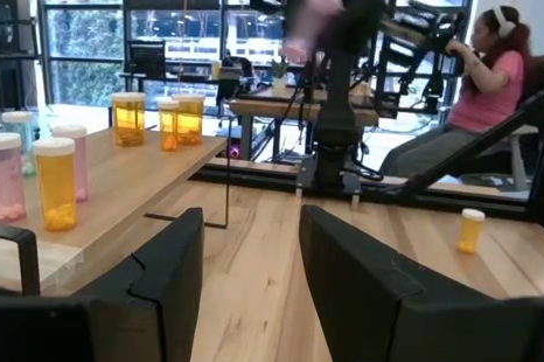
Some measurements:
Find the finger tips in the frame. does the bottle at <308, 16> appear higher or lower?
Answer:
Higher
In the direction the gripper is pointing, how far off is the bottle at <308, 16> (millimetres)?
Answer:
About 284 millimetres
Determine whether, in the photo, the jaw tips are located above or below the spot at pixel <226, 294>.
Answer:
Above
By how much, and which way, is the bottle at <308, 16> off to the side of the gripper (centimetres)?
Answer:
7.6 centimetres right
